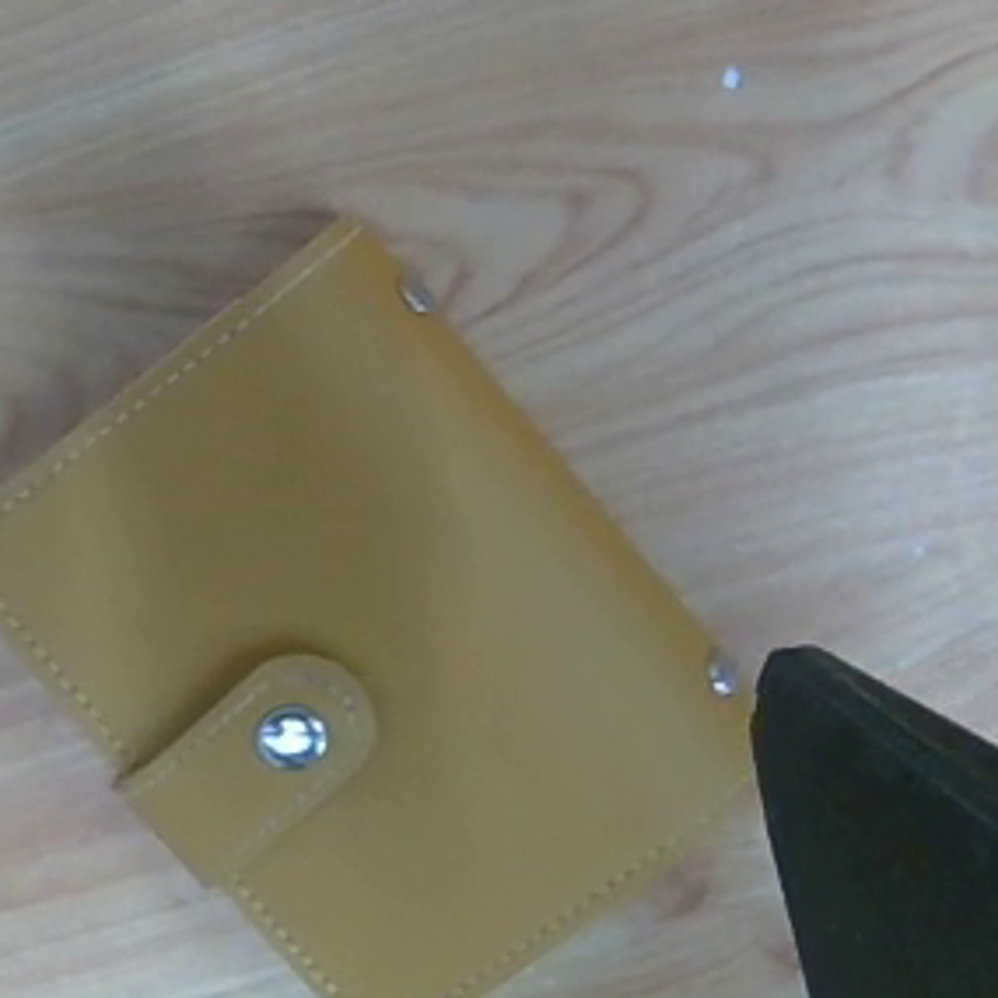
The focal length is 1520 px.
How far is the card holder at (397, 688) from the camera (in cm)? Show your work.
Real size ≈ 10.2 cm
Edges: (148, 376), (579, 923)
Size in pixels = √((579 − 148)² + (923 − 376)²) = 696 px
Depth = focal length × real size / size in pixels = 1520 × 10.2 / 696 = 22.3 cm
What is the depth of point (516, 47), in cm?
22.1
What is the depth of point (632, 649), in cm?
21.8
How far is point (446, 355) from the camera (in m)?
0.214
